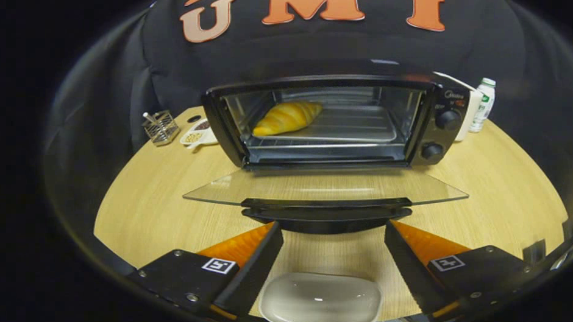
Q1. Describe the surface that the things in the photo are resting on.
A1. They are on a light wood-grain tabletop with a dark cloth behind it.

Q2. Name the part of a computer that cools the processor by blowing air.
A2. The fan

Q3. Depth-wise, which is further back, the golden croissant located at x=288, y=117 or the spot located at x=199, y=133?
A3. spot located at x=199, y=133

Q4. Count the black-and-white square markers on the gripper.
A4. Two

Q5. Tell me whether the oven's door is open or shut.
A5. The oven's glass door is open, folded down towards the camera.

